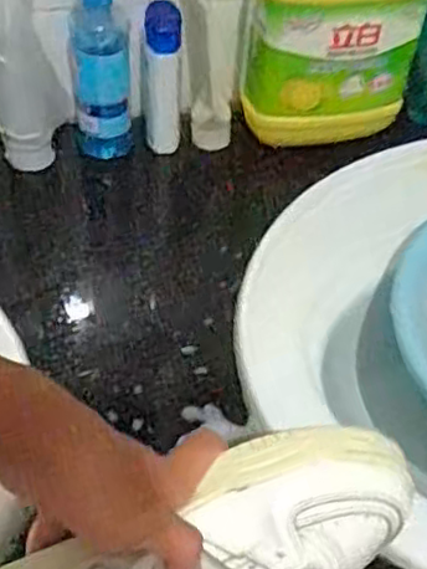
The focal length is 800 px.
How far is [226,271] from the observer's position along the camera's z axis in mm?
647

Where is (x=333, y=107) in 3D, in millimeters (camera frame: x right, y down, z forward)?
(104, -153, 699)

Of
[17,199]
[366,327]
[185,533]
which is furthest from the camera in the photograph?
[17,199]

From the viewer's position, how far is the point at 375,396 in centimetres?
63.1

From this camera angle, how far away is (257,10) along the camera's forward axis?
644mm

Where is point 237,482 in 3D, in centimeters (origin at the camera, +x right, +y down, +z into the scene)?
(1.3, 10.3, 41.3)

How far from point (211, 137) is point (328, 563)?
1.388 ft

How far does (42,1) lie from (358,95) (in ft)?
0.888

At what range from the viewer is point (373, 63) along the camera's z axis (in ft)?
2.194

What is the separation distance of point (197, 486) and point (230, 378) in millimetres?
163

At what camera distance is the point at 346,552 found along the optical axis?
41.3 cm

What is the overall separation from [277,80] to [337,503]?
384mm

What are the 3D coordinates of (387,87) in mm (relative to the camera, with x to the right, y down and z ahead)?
(151, -169, 697)

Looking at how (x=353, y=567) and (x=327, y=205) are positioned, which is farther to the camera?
(x=327, y=205)

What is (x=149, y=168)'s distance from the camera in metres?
0.724

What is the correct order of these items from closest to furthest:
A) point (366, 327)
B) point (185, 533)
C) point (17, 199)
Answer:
point (185, 533) < point (366, 327) < point (17, 199)

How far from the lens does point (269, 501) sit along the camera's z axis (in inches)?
16.01

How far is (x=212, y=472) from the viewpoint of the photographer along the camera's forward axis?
1.382ft

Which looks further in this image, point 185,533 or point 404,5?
point 404,5

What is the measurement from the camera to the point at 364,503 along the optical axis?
0.413 metres

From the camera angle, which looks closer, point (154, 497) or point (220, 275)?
point (154, 497)

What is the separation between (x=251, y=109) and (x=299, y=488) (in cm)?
38.2
